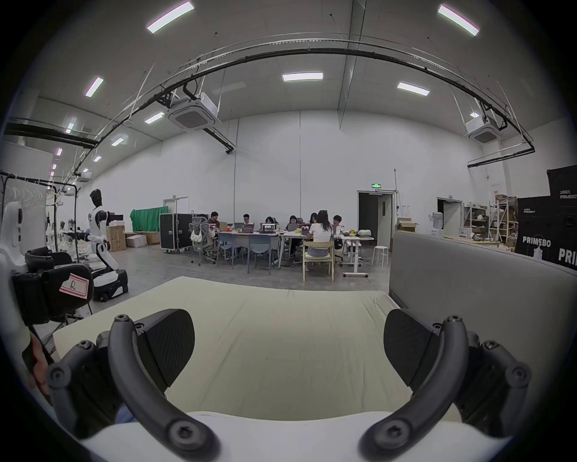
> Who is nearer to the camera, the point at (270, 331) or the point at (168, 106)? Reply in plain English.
The point at (270, 331), it seems.
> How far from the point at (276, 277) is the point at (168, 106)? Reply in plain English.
Around 14.3 feet, point to point.
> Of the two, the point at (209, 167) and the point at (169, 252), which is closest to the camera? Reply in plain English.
The point at (169, 252) is closer.
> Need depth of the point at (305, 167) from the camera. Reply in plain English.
It's 19.6 feet away.
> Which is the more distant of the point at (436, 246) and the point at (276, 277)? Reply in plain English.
The point at (276, 277) is the more distant one.
